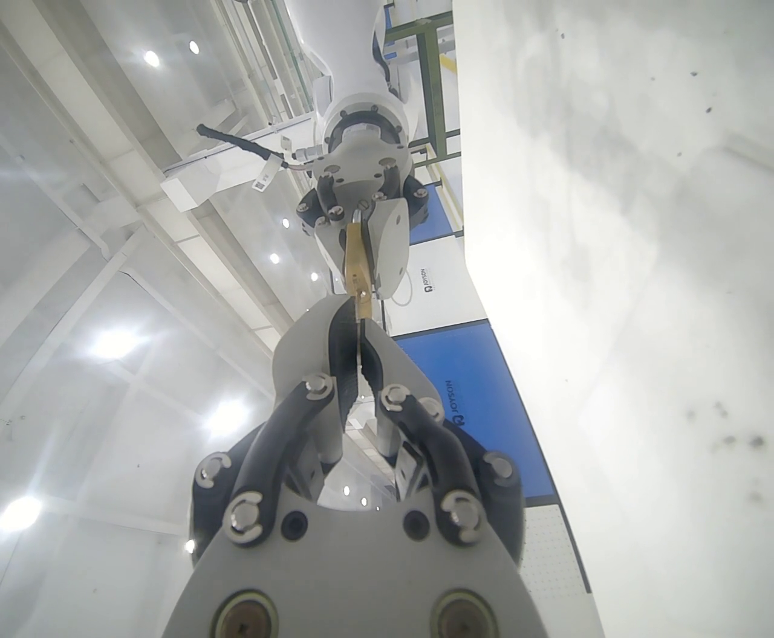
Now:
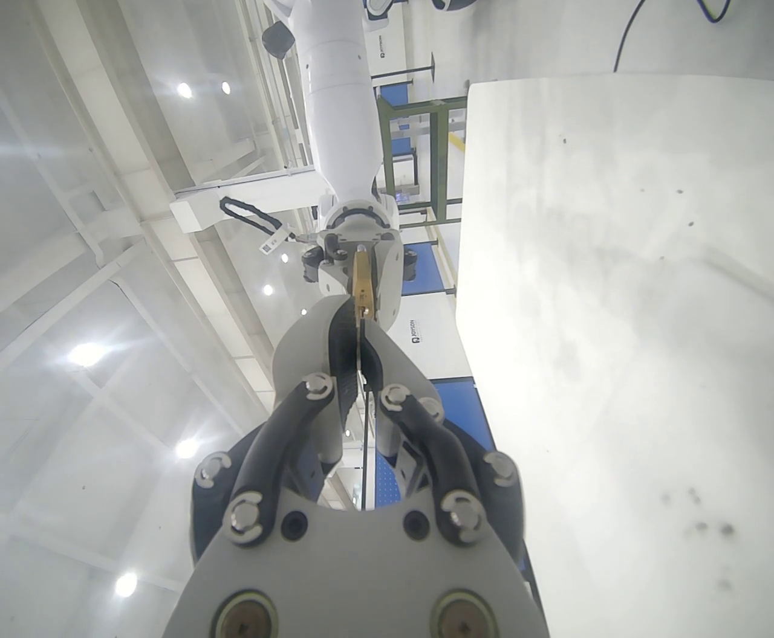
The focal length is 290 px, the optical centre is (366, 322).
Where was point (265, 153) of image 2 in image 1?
[246, 112]
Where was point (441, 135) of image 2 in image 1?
[431, 58]
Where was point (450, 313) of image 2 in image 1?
[460, 257]
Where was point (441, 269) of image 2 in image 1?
[448, 210]
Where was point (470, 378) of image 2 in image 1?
[486, 320]
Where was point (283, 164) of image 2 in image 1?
[267, 120]
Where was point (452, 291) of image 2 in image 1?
[461, 233]
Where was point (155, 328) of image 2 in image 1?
[173, 311]
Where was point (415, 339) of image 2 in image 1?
[427, 288]
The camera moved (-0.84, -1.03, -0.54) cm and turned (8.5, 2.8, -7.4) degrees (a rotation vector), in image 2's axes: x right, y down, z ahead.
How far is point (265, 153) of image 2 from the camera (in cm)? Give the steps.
In image 1: (246, 112)
Lens distortion: too large to triangulate
Depth ≈ 502.2 cm
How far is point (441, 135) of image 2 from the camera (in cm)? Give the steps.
In image 1: (431, 58)
Lens distortion: too large to triangulate
Depth ≈ 159.7 cm
